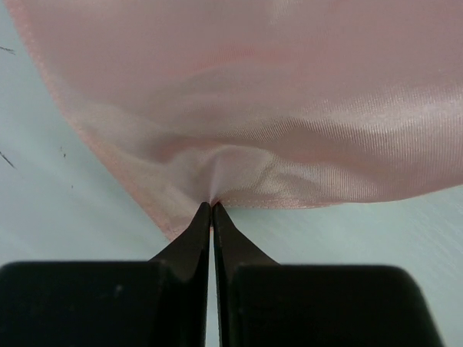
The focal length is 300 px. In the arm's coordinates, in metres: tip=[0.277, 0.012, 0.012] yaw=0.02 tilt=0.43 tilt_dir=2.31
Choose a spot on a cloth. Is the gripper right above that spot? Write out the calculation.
Cloth: at (262, 98)
Where the gripper would land: (212, 209)
Offset right in the picture ≈ 0.020 m
Offset up in the picture ≈ 0.060 m
Picture right, in the arm's axes = (cos(yaw), sin(yaw)) = (cos(0.02), sin(0.02)) = (1.000, 0.020)
Picture up, in the arm's axes = (-sin(yaw), cos(yaw)) = (-0.020, 1.000)
Move = offset right · picture right + offset up · picture up = 0.020 · (1.000, 0.020) + 0.060 · (-0.020, 1.000) = (0.019, 0.060) m
Target = tip + move = (0.277, 0.012) + (0.019, 0.060) = (0.296, 0.072) m
Distance to move = √(0.019² + 0.060²) = 0.063 m
Lined up (within 0.02 m)? 0.063 ≥ 0.02, so no
